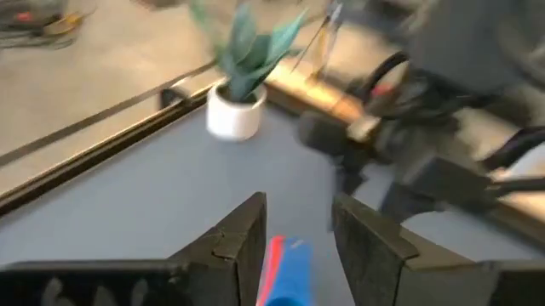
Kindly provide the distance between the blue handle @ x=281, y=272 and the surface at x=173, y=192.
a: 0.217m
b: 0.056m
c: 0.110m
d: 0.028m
a
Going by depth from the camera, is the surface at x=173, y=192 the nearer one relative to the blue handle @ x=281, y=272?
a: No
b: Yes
a
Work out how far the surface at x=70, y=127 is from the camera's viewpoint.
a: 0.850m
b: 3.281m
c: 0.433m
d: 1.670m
d
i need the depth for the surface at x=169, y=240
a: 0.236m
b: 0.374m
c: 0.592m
b
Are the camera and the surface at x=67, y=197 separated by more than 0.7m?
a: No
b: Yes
a
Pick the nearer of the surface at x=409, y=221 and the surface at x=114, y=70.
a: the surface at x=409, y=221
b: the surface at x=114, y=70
a
